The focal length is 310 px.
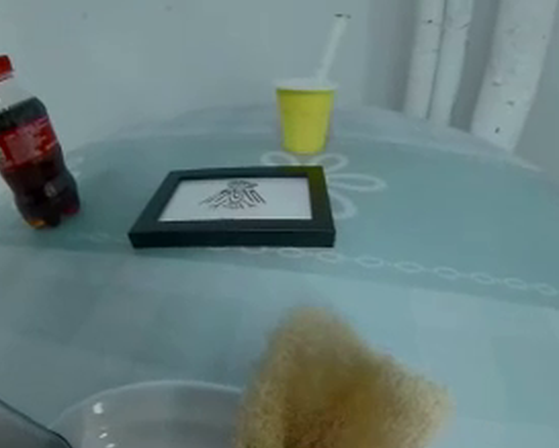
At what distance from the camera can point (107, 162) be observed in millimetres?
395

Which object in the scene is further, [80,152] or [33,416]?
[80,152]

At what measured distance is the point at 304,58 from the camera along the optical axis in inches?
30.95

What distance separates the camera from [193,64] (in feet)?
2.26

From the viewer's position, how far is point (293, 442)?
0.10 metres

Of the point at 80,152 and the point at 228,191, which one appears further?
the point at 80,152

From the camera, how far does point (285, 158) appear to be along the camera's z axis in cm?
36.5

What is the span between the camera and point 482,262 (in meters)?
0.21

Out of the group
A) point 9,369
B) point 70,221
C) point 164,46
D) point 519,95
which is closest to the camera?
point 9,369

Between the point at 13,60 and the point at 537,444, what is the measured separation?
2.954 ft

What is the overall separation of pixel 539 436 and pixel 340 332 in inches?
4.69

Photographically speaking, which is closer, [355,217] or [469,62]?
[355,217]

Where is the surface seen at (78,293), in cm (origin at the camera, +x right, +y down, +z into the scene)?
(-13.9, 4.2, 18.6)

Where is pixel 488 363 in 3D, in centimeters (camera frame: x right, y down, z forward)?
(11.6, 6.9, 13.9)

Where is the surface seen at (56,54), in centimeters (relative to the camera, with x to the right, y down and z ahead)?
(-44.3, -37.8, 54.7)

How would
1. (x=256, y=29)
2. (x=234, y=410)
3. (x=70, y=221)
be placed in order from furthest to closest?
(x=256, y=29)
(x=70, y=221)
(x=234, y=410)

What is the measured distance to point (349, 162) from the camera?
354 millimetres

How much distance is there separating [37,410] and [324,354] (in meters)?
0.15

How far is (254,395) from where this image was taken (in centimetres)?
10.1

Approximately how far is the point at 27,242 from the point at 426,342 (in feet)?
1.11

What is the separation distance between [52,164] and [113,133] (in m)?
0.30

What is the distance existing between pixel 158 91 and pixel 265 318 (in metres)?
0.68

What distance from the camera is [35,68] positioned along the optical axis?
1.765 ft
